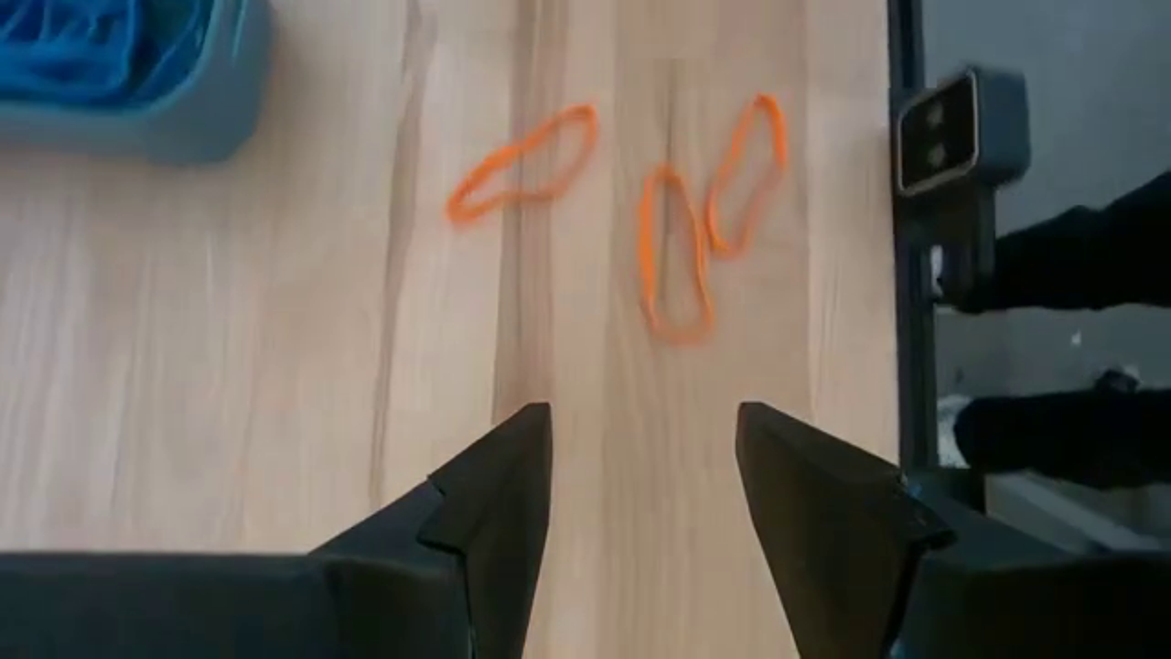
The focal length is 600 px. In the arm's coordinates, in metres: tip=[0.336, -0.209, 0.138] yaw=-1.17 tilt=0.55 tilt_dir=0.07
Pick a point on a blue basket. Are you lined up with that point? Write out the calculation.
Blue basket: pixel (180, 121)
Spot straight below the gripper: (550, 437)
Gap right in the picture ≈ -0.130 m
Gap up in the picture ≈ 0.103 m
Picture right, in the arm's axes = (cos(yaw), sin(yaw)) = (cos(-1.17), sin(-1.17)) = (0.390, -0.921)
Picture up, in the arm's axes = (-sin(yaw), cos(yaw)) = (0.921, 0.390)
Move = gap right × picture right + gap up × picture up = -0.130 × (0.390, -0.921) + 0.103 × (0.921, 0.390) = (0.044, 0.160) m
Target = tip + move = (0.336, -0.209) + (0.044, 0.160) = (0.380, -0.049) m
Distance to move = √(0.044² + 0.160²) = 0.166 m
Lined up (within 0.02 m)? 0.166 ≥ 0.02, so no
